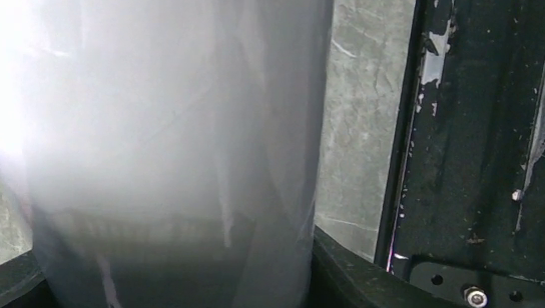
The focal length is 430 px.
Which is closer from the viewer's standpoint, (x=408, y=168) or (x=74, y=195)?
(x=74, y=195)

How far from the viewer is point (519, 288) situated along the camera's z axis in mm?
254

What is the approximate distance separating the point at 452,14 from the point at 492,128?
70 millimetres

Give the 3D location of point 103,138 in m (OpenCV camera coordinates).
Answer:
(-0.024, -0.002, 0.058)

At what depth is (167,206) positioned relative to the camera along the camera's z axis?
0.064m

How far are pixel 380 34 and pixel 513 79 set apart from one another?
77 mm

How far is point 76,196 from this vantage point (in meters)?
0.063

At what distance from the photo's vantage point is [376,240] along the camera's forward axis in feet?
0.907

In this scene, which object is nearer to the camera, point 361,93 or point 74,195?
point 74,195

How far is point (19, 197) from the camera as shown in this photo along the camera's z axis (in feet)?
0.217

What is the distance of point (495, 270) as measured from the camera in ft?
0.848

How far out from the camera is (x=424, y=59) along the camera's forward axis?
0.270 meters

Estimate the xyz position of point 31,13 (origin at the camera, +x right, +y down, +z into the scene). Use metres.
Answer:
(-0.029, -0.017, 0.050)

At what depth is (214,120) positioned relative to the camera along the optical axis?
0.198 feet

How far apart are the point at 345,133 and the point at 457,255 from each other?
3.82 inches

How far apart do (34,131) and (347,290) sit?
6.4 centimetres

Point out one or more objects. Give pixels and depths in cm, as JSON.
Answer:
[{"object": "white tube", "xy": [178, 127], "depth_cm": 5.9}]

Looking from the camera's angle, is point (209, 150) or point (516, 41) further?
point (516, 41)
